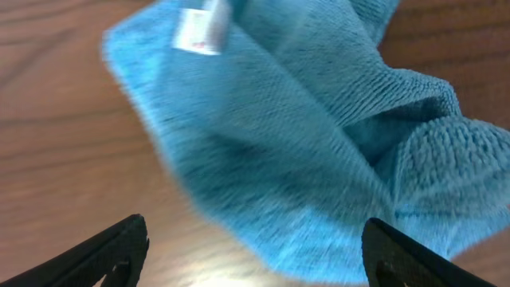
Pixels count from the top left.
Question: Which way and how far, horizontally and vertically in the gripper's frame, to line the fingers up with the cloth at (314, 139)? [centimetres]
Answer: Right by 2.8 centimetres, up by 2.3 centimetres.

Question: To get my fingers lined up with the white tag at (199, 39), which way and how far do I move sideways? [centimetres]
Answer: Left by 2.6 centimetres.

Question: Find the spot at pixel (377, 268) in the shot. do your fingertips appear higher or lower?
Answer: Higher.

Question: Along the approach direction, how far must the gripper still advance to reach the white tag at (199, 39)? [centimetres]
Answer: 6.3 centimetres.

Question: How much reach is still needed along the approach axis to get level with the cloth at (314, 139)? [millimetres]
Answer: 36 millimetres.

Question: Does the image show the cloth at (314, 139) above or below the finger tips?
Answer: Above.

